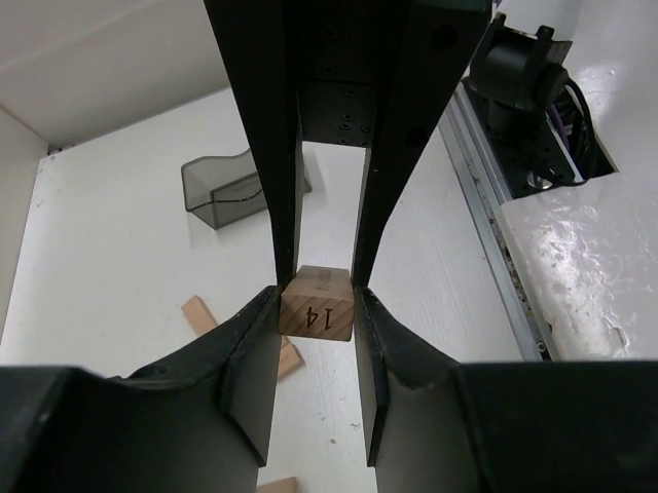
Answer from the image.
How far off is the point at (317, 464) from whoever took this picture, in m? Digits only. 0.412
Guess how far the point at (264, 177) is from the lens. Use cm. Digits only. 14.1
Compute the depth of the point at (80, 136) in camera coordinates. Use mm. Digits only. 775
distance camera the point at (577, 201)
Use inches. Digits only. 17.4
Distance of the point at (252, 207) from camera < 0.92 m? Yes
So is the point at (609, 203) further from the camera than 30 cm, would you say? Yes
